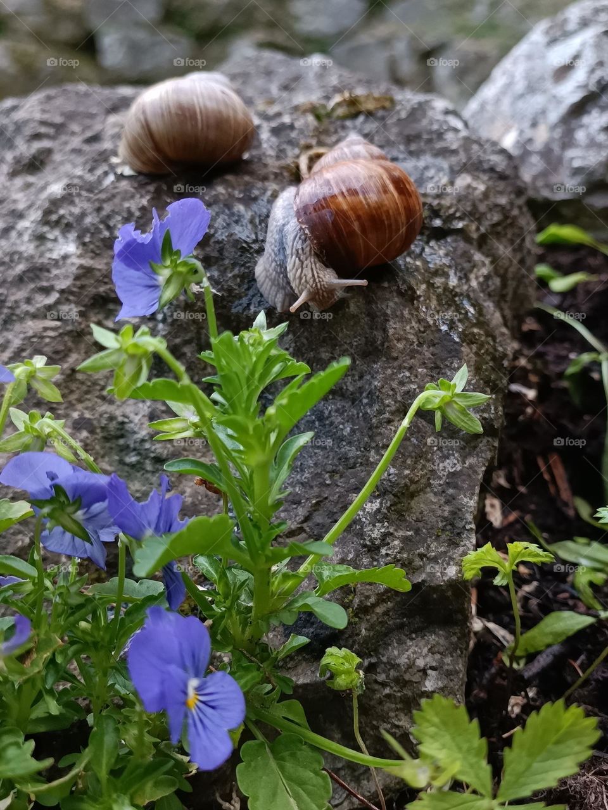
**So how far away from us is the green stem at (365, 488) in this picture? Report lengths in centimeters. Leave out the unit.**
26.6

**Estimate the real-world distance between the purple pansy flower at (185, 685) and the green leaf at (187, 544). Report lengths in centimeters. Leave out the unit.**
3.2

**The pansy petal at (152, 659) — how long is it? Report lengths in centimeters. Leave out the unit.**
2.4

**Determine the length of the purple pansy flower at (185, 685). Report lengths in centimeters. Leave out the unit.**
3.9

**Need depth of the green leaf at (187, 544) from the camera. Report lengths in centimeters. Leave out the unit.**
22.8

